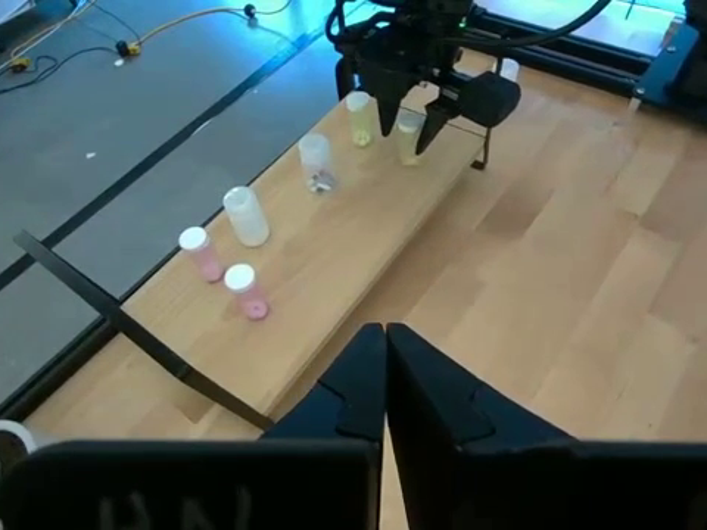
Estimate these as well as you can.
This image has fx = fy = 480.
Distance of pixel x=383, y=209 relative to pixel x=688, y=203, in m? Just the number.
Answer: 0.343
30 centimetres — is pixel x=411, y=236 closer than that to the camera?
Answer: No.
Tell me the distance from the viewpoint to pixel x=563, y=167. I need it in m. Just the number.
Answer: 0.592
